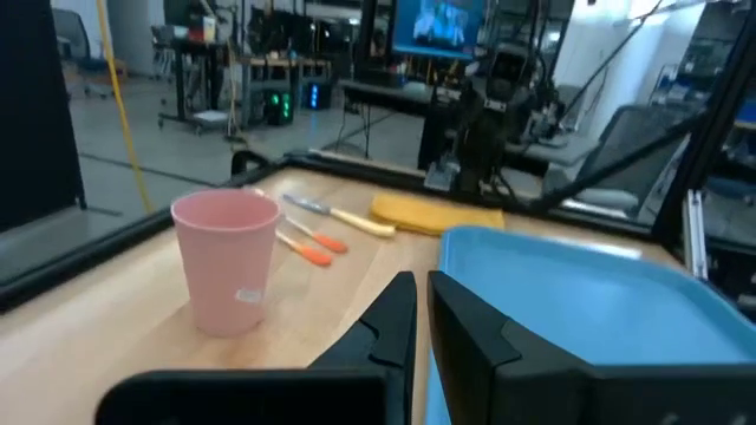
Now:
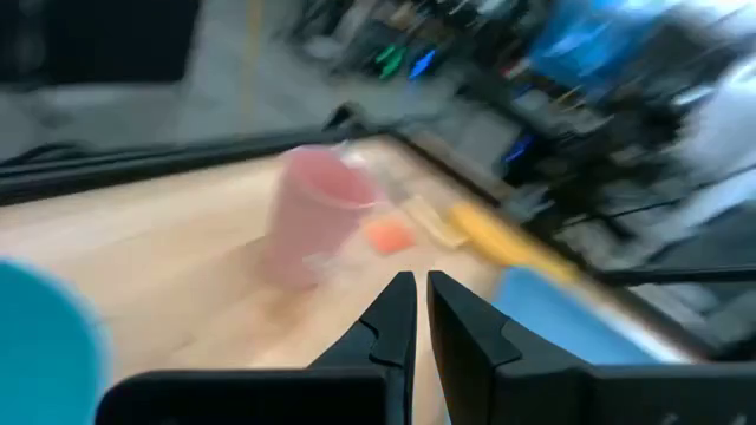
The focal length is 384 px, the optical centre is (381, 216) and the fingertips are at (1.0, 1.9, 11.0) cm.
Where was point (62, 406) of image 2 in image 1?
out of view
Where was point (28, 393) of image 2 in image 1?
out of view
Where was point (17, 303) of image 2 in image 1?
out of view
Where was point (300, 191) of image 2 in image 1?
[195, 232]
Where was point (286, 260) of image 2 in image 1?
[219, 307]
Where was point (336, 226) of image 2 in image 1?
[253, 252]
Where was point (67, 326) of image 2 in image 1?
out of view
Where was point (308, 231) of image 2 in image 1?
[224, 268]
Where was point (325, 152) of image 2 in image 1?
[212, 190]
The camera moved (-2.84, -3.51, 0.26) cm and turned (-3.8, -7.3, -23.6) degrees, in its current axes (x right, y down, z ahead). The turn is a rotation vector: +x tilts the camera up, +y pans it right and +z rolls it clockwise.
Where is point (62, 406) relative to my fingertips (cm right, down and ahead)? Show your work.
In image 1: out of view, so can't triangulate
Depth by eye ~ 15.4 cm
Right of the camera ~ -13.0 cm
Down from the camera ~ 7.7 cm
From the fingertips = (right, down, depth) - fingertips = (-13.0, 7.7, 15.4) - (1.0, 1.9, 11.0) = (-14.0, 5.8, 4.4) cm
Between the fingers? no
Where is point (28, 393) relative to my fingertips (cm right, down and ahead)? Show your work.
In image 1: out of view, so can't triangulate
Depth by eye ~ 16.0 cm
Right of the camera ~ -14.9 cm
Down from the camera ~ 7.5 cm
From the fingertips = (right, down, depth) - fingertips = (-14.9, 7.5, 16.0) - (1.0, 1.9, 11.0) = (-15.9, 5.6, 5.0) cm
Between the fingers? no
